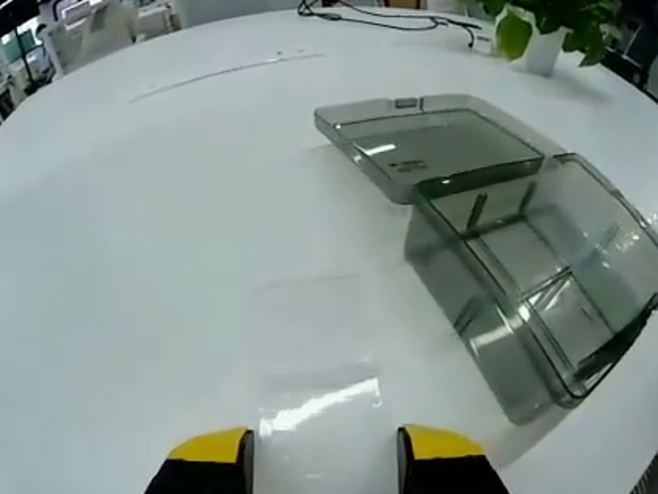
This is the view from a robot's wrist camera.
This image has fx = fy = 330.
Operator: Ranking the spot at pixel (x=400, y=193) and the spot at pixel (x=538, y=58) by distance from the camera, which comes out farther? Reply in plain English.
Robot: Between the spot at pixel (x=400, y=193) and the spot at pixel (x=538, y=58), the greater distance from the camera belongs to the spot at pixel (x=538, y=58).
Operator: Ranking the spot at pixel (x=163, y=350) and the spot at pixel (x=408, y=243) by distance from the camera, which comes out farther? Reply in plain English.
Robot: Between the spot at pixel (x=163, y=350) and the spot at pixel (x=408, y=243), the greater distance from the camera belongs to the spot at pixel (x=408, y=243).
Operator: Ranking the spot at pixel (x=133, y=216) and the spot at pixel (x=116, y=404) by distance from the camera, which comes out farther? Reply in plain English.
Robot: Between the spot at pixel (x=133, y=216) and the spot at pixel (x=116, y=404), the greater distance from the camera belongs to the spot at pixel (x=133, y=216).
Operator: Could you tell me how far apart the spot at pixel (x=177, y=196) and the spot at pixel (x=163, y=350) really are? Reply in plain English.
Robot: The spot at pixel (x=177, y=196) and the spot at pixel (x=163, y=350) sit about 11.8 cm from each other.
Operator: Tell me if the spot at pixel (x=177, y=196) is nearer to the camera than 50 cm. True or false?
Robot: true
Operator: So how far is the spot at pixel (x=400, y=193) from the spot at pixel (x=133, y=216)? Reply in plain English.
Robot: As the crow flies, the spot at pixel (x=400, y=193) to the spot at pixel (x=133, y=216) is 17.7 cm.
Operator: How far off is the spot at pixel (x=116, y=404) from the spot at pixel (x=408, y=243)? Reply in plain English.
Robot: The Euclidean distance from the spot at pixel (x=408, y=243) to the spot at pixel (x=116, y=404) measures 16.7 cm.
